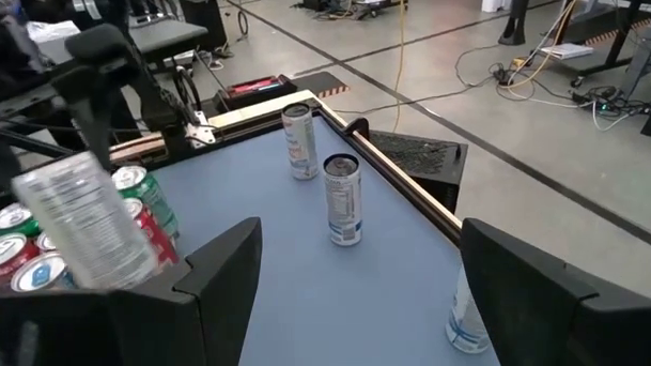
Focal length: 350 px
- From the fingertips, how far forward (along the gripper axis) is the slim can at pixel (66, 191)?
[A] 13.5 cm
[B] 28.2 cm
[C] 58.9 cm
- A
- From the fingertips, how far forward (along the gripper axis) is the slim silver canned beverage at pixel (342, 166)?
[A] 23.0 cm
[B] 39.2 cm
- B
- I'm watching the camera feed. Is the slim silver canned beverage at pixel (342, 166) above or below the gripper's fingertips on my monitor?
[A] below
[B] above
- B
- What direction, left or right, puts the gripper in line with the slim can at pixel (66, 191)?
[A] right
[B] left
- B
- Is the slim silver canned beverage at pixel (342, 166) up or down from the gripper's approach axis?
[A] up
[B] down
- B
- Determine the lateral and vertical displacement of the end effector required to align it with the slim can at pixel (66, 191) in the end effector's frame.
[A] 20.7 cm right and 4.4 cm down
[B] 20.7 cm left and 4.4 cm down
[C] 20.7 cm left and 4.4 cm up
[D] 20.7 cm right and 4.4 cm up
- B
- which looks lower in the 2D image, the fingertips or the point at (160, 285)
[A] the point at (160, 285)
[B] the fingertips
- A
